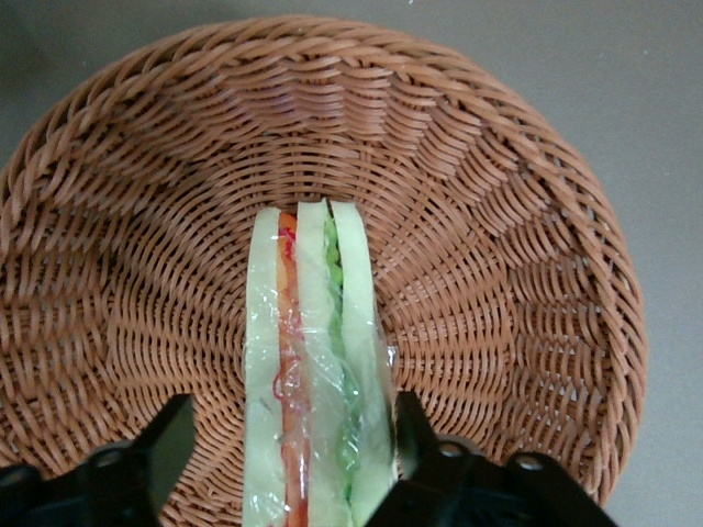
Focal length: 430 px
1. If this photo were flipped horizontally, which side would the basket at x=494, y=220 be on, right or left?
left
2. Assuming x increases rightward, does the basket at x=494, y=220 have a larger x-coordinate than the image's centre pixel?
yes
